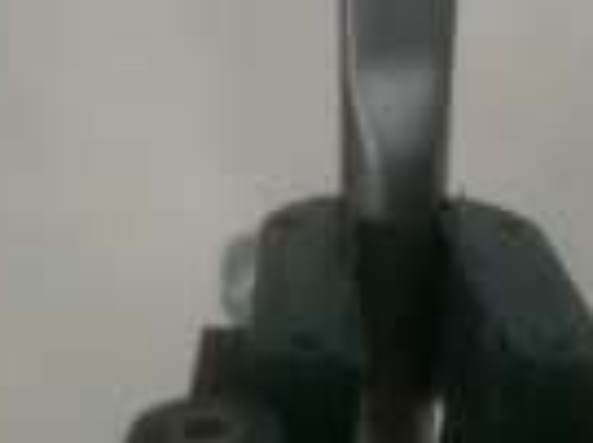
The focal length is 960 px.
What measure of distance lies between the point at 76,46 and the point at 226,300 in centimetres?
7.1

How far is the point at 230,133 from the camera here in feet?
0.621

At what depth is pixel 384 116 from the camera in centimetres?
7.9

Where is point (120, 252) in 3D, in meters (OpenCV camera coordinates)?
(-0.035, 0.006, 0.191)

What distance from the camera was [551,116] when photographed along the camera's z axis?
167 mm

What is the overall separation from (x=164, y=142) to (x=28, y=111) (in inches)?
1.43

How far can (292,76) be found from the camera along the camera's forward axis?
188mm

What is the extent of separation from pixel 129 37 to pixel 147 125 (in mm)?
22

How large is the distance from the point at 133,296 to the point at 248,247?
0.084ft

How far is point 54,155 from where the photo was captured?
204mm

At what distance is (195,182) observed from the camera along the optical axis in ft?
0.622

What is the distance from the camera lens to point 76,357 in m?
0.188

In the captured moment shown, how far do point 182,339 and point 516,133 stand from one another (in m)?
0.072

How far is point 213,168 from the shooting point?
7.43 inches

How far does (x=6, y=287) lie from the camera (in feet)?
0.652

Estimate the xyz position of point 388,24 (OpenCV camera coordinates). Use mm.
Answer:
(8, -16, 78)

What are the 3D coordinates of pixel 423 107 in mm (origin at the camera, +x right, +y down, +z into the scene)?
(11, -9, 79)
